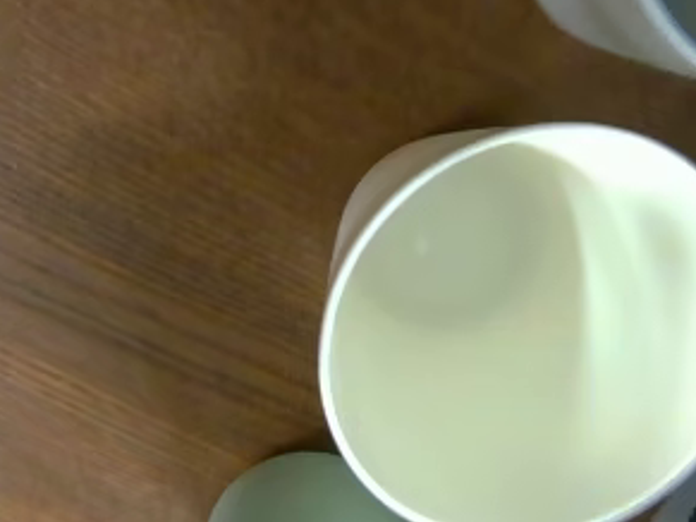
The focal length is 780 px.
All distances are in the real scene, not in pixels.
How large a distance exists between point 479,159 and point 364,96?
0.113 ft

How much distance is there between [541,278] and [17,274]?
142mm

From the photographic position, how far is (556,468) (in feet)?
0.52

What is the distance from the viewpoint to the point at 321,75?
0.659ft

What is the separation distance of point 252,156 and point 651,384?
4.39 inches

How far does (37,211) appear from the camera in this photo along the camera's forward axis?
0.668 ft

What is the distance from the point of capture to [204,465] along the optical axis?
0.23 metres

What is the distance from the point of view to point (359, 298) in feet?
0.70

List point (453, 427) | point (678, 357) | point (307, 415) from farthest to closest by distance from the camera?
1. point (307, 415)
2. point (453, 427)
3. point (678, 357)

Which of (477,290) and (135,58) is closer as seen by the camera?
(135,58)

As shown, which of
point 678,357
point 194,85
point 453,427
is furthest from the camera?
point 194,85

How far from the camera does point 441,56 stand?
20.2 cm

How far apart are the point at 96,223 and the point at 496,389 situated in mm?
112

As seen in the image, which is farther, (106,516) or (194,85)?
(106,516)

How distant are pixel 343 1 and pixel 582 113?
0.229ft

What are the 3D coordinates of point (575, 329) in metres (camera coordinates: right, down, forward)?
(0.056, 0.017, 0.193)

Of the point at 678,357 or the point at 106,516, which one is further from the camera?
the point at 106,516

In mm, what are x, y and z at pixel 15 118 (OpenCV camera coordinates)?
(-86, -37, 197)

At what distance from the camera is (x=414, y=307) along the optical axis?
21.6 cm

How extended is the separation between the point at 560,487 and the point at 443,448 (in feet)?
0.08

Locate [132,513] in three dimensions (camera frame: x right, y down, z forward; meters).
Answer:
(-0.064, 0.075, 0.228)

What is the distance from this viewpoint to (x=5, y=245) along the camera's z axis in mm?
205

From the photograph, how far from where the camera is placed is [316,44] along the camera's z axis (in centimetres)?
19.9
